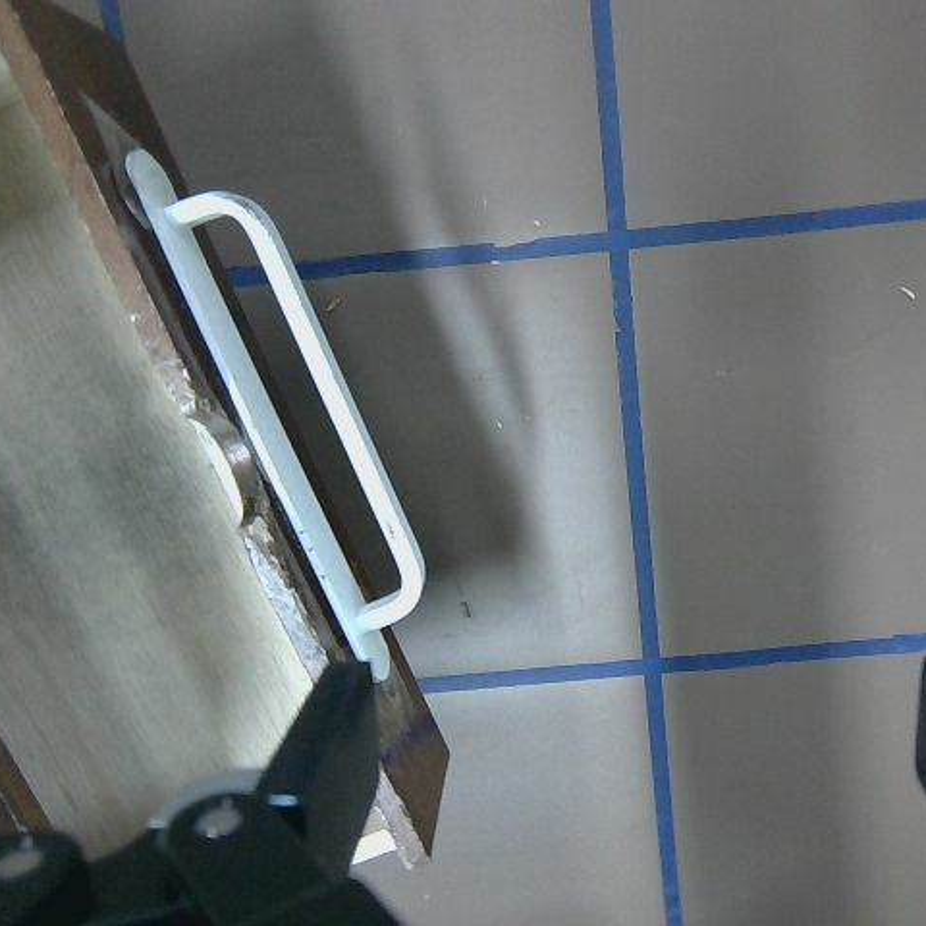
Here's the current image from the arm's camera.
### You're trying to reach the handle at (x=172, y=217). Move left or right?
left

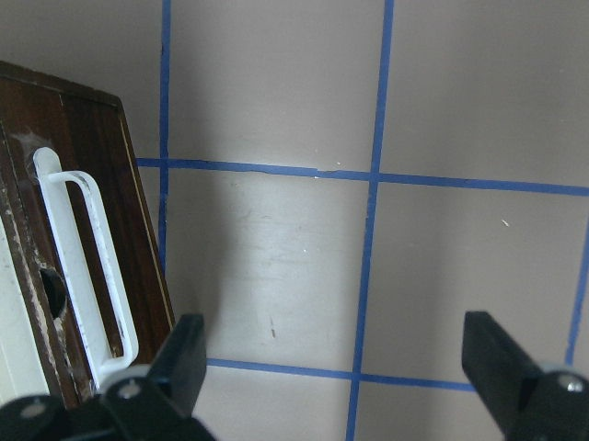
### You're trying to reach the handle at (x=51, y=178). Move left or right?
left

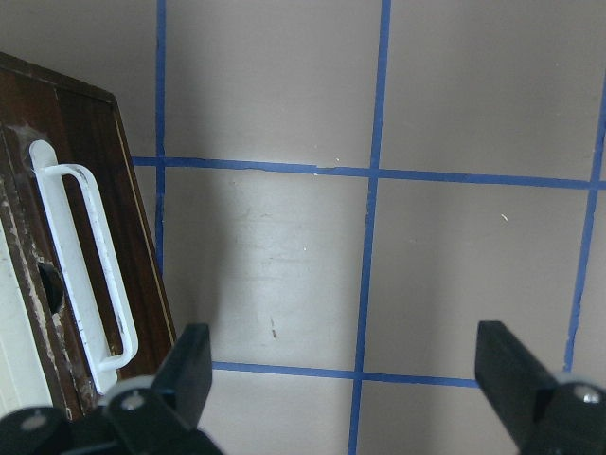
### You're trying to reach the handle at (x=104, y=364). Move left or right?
left

